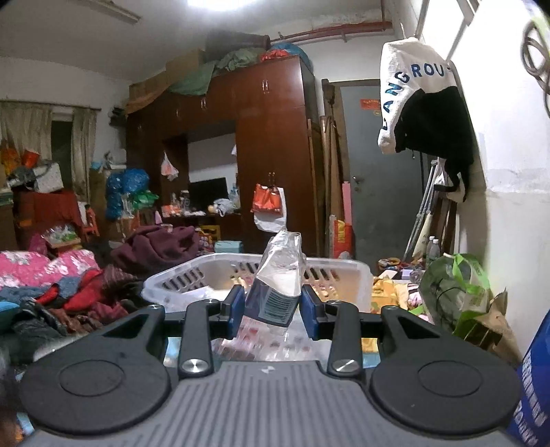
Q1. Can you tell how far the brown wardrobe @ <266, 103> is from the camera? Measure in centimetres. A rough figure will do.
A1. Looks like 238 cm.

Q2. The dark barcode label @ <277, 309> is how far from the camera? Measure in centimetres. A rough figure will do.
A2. Looks like 13 cm.

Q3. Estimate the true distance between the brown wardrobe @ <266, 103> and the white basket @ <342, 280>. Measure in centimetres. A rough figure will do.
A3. I'd say 242 cm.

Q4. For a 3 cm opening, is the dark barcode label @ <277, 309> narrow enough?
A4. Yes

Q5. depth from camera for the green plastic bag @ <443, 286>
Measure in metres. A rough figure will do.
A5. It's 0.76 m away.

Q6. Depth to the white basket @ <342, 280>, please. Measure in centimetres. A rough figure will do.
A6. Roughly 37 cm from the viewpoint.

